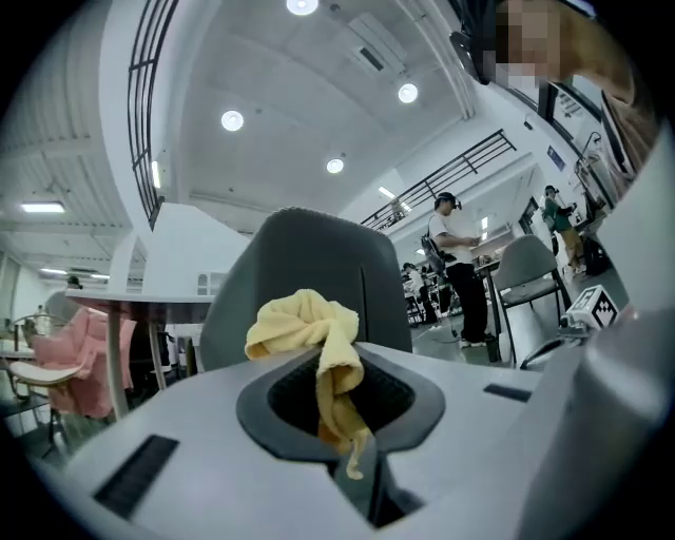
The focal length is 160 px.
Is the spot at 460,158 out past 6.9 metres from the camera? Return a boolean. false
What's the distance to the spot at 383,157 from the camera position, in metres? Number only. 4.87
Estimate depth: the spot at 226,186. I need it in metres. Number only. 4.93
